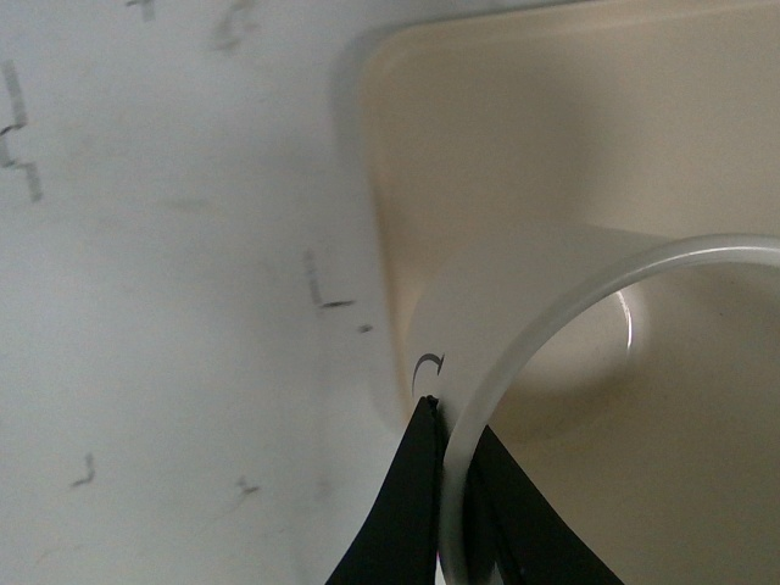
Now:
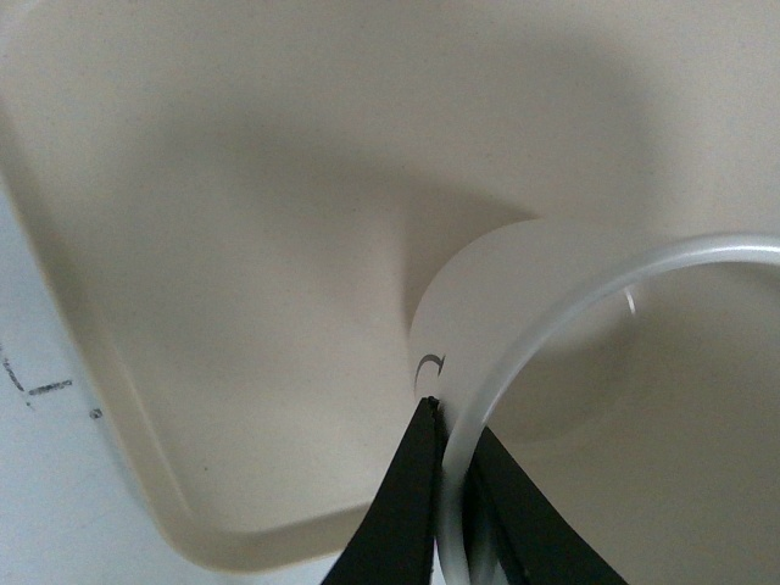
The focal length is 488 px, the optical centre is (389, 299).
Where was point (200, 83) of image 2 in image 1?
[479, 119]
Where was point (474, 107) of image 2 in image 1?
[654, 155]
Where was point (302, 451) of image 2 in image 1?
hidden
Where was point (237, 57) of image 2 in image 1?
[505, 106]
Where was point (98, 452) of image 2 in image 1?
[357, 358]
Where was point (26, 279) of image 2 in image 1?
[340, 228]
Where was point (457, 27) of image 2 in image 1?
[648, 104]
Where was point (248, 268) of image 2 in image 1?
[488, 241]
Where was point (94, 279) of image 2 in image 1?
[385, 234]
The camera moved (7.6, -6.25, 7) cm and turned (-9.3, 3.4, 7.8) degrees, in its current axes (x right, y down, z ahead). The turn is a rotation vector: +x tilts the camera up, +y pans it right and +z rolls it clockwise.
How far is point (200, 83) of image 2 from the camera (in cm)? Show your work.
Match in image 1: (479, 119)
Lens distortion: small
With the camera's turn undone = (479, 119) rotated by (9.3, -3.4, -7.8) degrees = (423, 15)
Parallax in x = 423 - 200 = 223 px
Pixels from centre = 423 - 389 = 34 px
Depth = (focal length * move right - pixels from centre * move ahead) / parallax = (488 * 7.6 - 34 * 7) / 223 = (3708.8 - 238) / 223 = 3470.8 / 223 = 15.6 cm
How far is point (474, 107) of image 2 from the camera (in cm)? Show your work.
Match in image 1: (654, 155)
Lens distortion: small
With the camera's turn undone = (654, 155) rotated by (9.3, -3.4, -7.8) degrees = (606, 35)
Parallax in x = 606 - 474 = 132 px
Pixels from centre = 606 - 389 = 217 px
Depth = (focal length * move right - pixels from centre * move ahead) / parallax = (488 * 7.6 - 217 * 7) / 132 = (3708.8 - 1519) / 132 = 2189.8 / 132 = 16.6 cm
